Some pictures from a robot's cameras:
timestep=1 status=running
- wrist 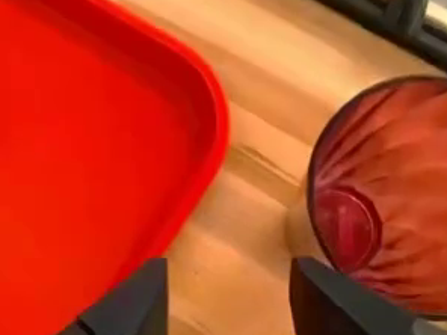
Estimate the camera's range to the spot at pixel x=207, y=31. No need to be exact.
About 36 cm.
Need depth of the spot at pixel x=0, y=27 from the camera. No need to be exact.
Depth: 36 cm.
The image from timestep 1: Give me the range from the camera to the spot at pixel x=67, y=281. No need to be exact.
Approximately 32 cm.
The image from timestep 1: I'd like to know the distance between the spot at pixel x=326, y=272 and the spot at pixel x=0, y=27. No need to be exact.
It's about 34 cm.
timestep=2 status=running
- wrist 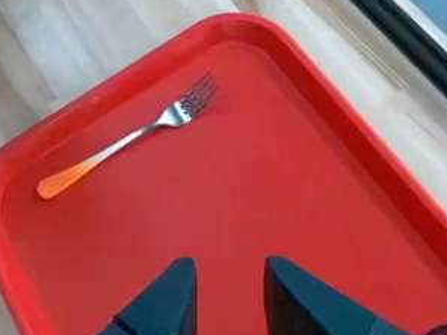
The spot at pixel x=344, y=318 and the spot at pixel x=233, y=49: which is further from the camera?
the spot at pixel x=233, y=49
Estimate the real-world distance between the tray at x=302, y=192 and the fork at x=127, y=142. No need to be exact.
17 cm or so.
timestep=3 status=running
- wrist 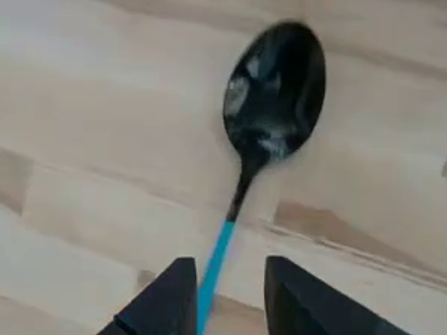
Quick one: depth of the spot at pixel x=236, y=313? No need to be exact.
24 cm, roughly.
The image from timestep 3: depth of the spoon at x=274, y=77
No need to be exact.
The camera is 21 cm from the spoon at x=274, y=77.
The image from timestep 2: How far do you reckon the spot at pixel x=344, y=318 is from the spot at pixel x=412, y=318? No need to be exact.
Estimated: 37 cm.
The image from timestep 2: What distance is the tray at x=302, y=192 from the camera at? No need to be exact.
The depth is 45 cm.
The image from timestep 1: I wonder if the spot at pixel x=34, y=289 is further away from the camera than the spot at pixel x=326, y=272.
Yes.
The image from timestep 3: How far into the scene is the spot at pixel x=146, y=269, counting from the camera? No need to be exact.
It's 25 cm away.
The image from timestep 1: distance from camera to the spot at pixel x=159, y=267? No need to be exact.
Roughly 10 cm.
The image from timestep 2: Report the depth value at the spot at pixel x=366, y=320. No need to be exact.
It's 8 cm away.
